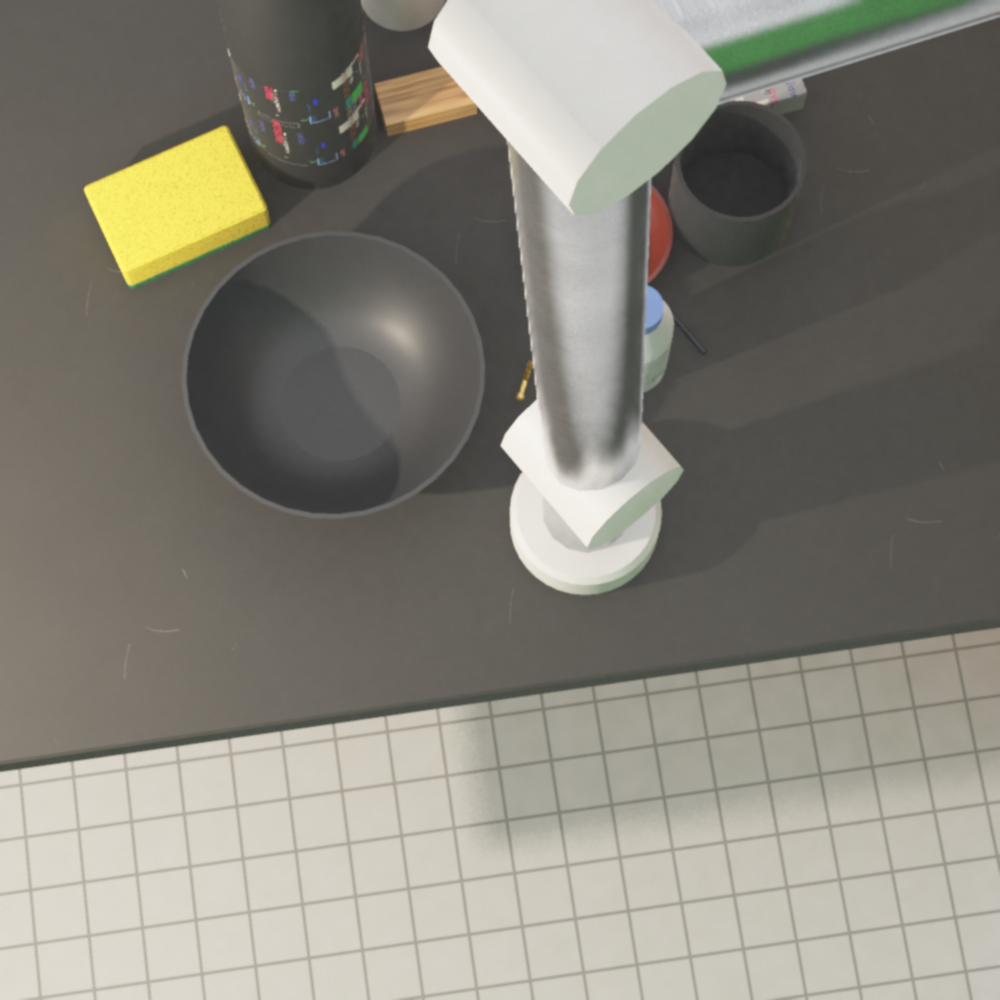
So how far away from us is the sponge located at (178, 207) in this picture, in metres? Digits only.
1.60
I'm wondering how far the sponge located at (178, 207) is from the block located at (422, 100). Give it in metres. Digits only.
0.19
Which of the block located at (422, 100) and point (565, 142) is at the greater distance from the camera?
block located at (422, 100)
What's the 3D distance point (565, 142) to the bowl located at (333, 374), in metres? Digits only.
0.77
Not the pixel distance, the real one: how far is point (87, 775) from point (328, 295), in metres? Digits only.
0.83
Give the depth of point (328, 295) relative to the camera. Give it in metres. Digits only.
1.60
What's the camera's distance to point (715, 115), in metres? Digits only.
1.58
